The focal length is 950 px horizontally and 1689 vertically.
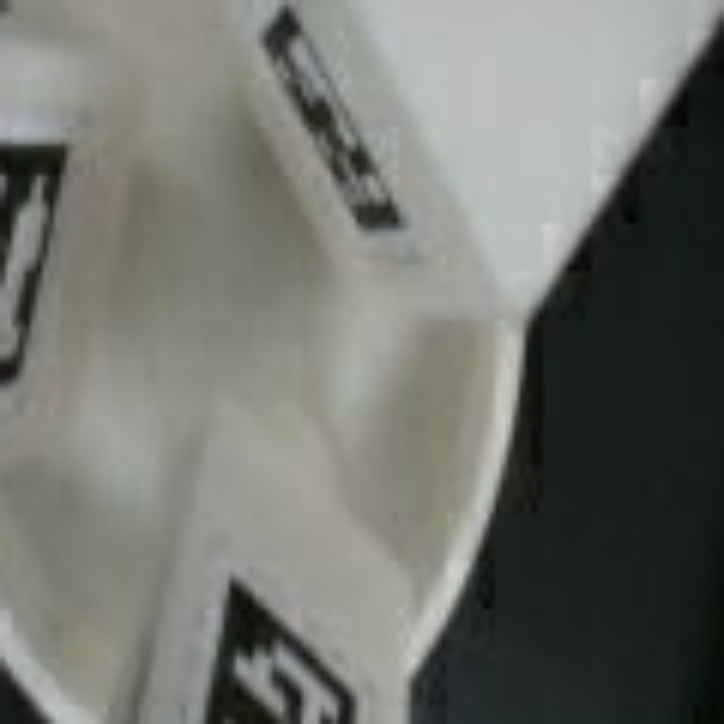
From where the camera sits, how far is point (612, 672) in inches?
7.65

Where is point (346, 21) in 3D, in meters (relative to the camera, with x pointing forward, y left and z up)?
(0.089, 0.001, 0.018)

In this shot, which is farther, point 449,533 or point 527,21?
point 449,533

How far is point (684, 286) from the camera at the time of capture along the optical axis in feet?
0.609

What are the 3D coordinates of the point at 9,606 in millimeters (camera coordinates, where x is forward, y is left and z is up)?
(160, 60, -23)

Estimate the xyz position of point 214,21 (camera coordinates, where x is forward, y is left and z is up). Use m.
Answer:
(0.166, 0.026, 0.034)

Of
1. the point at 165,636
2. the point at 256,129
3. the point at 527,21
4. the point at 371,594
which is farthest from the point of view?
the point at 256,129

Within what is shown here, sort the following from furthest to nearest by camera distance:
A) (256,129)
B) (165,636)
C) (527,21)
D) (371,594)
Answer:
(256,129), (371,594), (165,636), (527,21)

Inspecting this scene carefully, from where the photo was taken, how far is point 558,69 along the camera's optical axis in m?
0.085

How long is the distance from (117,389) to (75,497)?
0.53 inches

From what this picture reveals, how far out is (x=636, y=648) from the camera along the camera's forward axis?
0.194 meters

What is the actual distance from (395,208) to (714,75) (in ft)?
0.319

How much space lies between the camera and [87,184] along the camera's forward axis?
139mm

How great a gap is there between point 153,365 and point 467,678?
7.1cm

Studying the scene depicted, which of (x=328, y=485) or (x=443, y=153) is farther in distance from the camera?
(x=328, y=485)

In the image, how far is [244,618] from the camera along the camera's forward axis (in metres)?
0.126

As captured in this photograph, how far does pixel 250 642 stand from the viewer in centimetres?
12.4

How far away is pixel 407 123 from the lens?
9.0 centimetres

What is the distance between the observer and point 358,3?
8.5 cm

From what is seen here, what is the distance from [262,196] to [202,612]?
59 millimetres

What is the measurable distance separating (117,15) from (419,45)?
3.80 inches

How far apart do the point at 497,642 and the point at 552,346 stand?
3.5 cm

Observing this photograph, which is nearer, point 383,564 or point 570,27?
point 570,27
